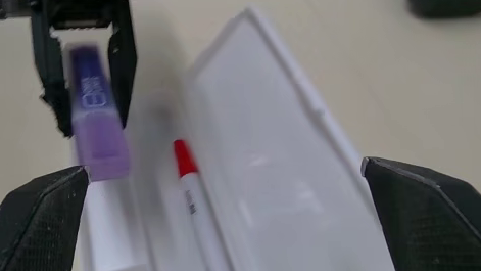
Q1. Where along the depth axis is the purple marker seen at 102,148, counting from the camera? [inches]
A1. 8.2

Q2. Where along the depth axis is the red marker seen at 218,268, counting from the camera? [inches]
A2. 9.3

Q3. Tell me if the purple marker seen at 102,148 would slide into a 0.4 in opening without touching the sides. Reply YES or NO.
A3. NO

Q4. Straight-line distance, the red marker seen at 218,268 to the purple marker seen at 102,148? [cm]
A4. 9.8

